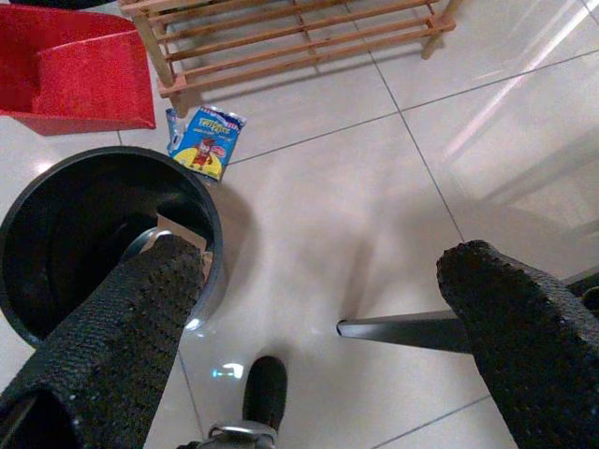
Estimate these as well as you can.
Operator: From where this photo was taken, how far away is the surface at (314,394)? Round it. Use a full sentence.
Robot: The surface at (314,394) sits 65 cm from the camera.
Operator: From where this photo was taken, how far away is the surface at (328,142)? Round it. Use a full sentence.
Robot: The surface at (328,142) sits 77 cm from the camera.
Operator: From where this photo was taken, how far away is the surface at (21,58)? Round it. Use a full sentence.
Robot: The surface at (21,58) sits 73 cm from the camera.
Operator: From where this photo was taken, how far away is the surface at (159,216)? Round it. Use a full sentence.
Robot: The surface at (159,216) sits 67 cm from the camera.
